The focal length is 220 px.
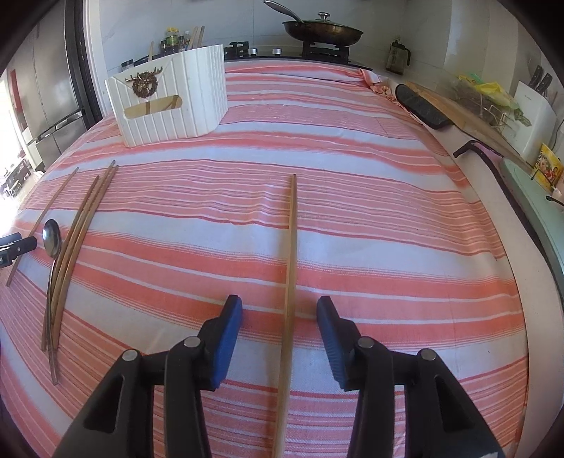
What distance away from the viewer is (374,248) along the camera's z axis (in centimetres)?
14.7

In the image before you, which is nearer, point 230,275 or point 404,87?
point 230,275

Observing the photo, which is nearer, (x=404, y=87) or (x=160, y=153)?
(x=160, y=153)

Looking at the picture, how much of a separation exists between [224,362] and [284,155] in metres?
0.200

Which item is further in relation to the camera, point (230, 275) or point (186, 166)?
point (186, 166)

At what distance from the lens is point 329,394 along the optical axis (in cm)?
9.2

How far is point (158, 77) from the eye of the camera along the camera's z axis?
171 mm

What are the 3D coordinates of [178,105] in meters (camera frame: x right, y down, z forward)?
(-0.124, -0.172, 0.209)

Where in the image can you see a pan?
(323, 33)

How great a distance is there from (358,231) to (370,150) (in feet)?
0.443

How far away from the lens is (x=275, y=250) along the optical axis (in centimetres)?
14.6

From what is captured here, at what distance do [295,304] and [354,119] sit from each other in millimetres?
300

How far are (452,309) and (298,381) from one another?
121 mm

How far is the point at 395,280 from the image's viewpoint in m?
0.132

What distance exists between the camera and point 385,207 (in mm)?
172

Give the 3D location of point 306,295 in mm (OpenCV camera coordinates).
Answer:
(17, 31, 127)

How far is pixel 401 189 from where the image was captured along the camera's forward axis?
0.187 m

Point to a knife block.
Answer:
[532,116]

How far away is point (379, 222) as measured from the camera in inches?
6.36
